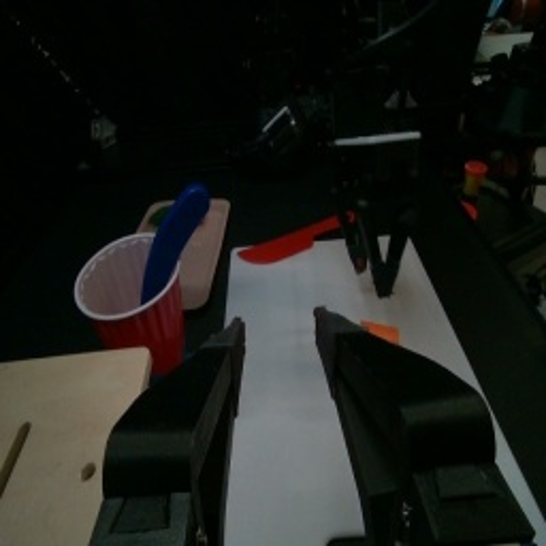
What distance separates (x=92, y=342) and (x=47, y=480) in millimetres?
243

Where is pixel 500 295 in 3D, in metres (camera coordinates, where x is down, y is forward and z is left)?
(0.018, 0.421, -0.287)

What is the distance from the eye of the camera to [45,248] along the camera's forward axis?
0.55 meters

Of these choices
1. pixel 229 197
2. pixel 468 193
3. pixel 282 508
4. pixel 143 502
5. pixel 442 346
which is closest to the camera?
pixel 143 502

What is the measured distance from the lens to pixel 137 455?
7.0 centimetres

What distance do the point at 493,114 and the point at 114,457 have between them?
0.90 meters

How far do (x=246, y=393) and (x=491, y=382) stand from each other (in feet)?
0.84

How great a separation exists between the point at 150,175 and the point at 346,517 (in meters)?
0.59

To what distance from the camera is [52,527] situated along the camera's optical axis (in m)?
0.18

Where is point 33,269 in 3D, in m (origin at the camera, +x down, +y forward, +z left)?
(-0.008, 0.513, 0.374)

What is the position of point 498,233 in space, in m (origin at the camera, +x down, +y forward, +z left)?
(-0.086, 0.887, -0.599)

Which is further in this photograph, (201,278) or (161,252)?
(201,278)

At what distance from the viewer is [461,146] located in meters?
0.72

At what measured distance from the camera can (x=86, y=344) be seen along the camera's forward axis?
412mm

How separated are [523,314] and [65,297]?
23.60 inches

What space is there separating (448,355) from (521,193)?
861 mm

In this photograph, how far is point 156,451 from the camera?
0.230 ft

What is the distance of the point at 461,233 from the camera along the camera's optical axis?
0.50 metres

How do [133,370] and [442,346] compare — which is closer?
[133,370]

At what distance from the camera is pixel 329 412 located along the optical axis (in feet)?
1.10

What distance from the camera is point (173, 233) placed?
0.29 metres

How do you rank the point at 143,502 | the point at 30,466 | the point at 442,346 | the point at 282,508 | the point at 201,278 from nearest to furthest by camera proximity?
the point at 143,502 < the point at 30,466 < the point at 282,508 < the point at 442,346 < the point at 201,278

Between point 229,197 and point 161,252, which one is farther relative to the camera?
point 229,197
